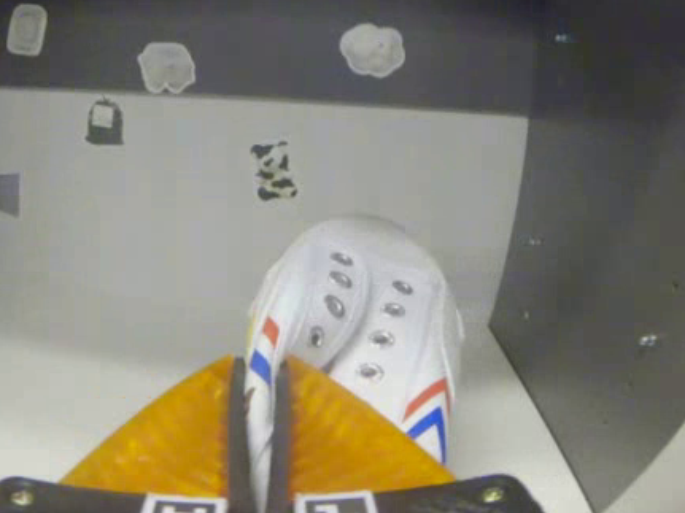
Compute the norm of the vector from point (315, 77) to the white shoe at (367, 320). I need it in inches.
The distance is about 10.5 inches.
Check whether the distance from the camera to the white shoe at (367, 320) is below 10 inches. Reply YES or NO.
YES.
what depth is point (417, 354) at
I need it in inches.
About 6.3 inches.
Which lies at the greater depth: point (315, 77) or point (35, 374)?
Point (315, 77) is deeper.
Along the viewing direction, how far away is point (555, 286), in inches?
It's about 13.2 inches away.
How far into the scene is point (105, 88), counting from the camera, in inches?
I'd estimate 14.0 inches.
